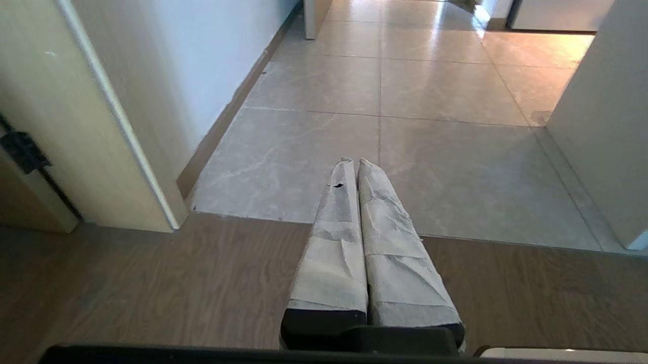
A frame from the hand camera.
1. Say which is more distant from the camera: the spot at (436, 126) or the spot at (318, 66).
The spot at (318, 66).
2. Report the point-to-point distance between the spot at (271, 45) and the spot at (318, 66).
Approx. 1.1 feet.
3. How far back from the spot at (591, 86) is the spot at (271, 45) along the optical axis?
Approx. 2.5 feet.
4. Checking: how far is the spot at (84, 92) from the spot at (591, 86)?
Approx. 4.8 feet.
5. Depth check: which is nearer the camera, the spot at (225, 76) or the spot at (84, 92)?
The spot at (84, 92).
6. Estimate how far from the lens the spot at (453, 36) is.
Approx. 7.0 feet.
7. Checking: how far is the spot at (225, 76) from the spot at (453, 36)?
Approx. 5.2 feet.
